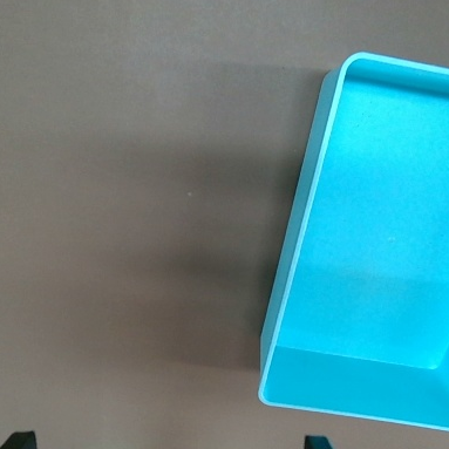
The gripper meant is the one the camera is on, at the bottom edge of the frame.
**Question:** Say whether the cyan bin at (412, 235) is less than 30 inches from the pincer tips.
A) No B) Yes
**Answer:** B

